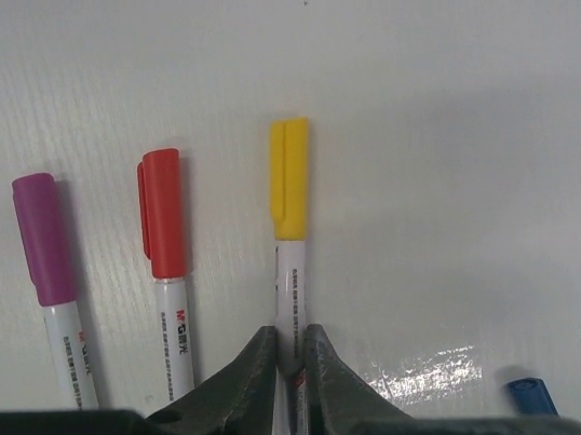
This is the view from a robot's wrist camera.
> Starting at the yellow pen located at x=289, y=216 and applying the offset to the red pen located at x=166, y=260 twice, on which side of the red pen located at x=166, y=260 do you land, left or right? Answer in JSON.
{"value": "left"}
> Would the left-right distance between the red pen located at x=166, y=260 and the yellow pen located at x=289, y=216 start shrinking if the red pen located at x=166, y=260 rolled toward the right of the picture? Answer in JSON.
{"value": "yes"}
